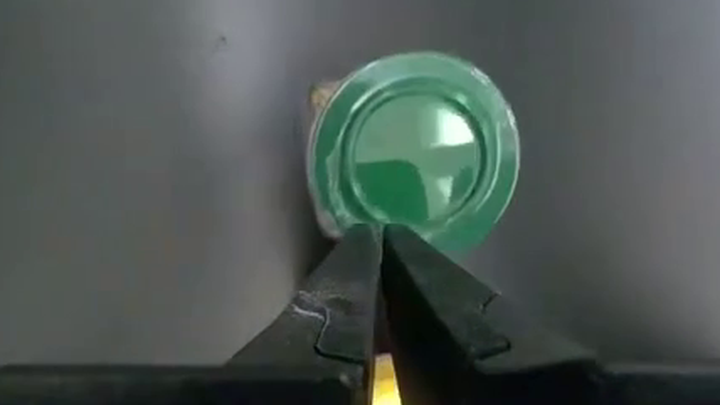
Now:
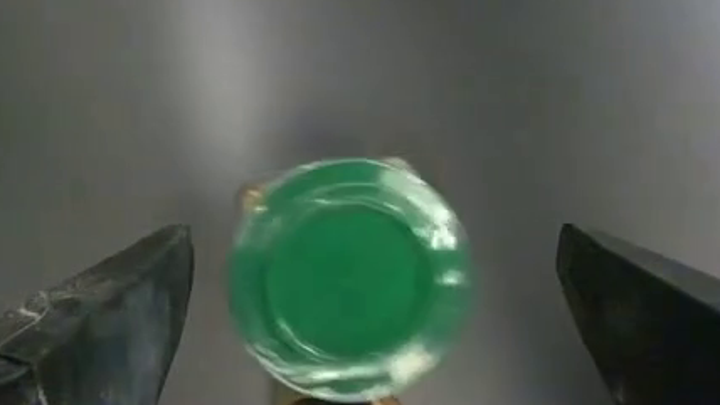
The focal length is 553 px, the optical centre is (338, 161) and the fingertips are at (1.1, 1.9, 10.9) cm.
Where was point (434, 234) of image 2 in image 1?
[497, 125]
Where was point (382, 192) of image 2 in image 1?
[449, 85]
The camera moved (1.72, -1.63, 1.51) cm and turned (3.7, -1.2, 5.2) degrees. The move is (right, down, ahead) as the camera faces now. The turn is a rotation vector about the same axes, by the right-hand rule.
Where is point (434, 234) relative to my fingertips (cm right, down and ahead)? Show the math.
Same point in image 1: (497, 125)
Lens distortion: small
Without the rotation = (497, 125) rotated by (-3.7, 1.2, -5.2) degrees = (507, 146)
Disparity in y = 146 - 234 = -88 px
Pixels from centre = 146 - 161 = -15 px
Depth = (focal length * move down - pixels from centre * move ahead) / disparity = (553 * (-1.63) - (-15) * 1.51) / (-88) = (-901.39 - (-22.65)) / (-88) = -878.74 / (-88) = 10.0 cm
Right of the camera = (x - centre x) * depth / focal length = (434 - 338) * 10.0 / 553 = 1.7 cm
Down from the camera = (y - centre y) * depth / focal length = (234 - 161) * 10.0 / 553 = 1.3 cm
Offset = (right, down, depth) - fingertips = (1.7, 1.3, 10.0) - (1.1, 1.9, 10.9) = (0.6, -0.6, -0.9) cm
Between the fingers? yes
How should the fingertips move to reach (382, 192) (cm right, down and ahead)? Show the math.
Same point in image 1: (449, 85)
Lens distortion: small
Without the rotation = (449, 85) rotated by (-3.7, 1.2, -5.2) degrees = (455, 111)
Disparity in y = 111 - 192 = -81 px
Pixels from centre = 111 - 161 = -50 px
Depth = (focal length * move down - pixels from centre * move ahead) / disparity = (553 * (-1.63) - (-50) * 1.51) / (-81) = (-901.39 - (-75.5)) / (-81) = -825.89 / (-81) = 10.2 cm
Right of the camera = (x - centre x) * depth / focal length = (382 - 338) * 10.2 / 553 = 0.8 cm
Down from the camera = (y - centre y) * depth / focal length = (192 - 161) * 10.2 / 553 = 0.6 cm
Offset = (right, down, depth) - fingertips = (0.8, 0.6, 10.2) - (1.1, 1.9, 10.9) = (-0.3, -1.3, -0.7) cm
Between the fingers? maybe
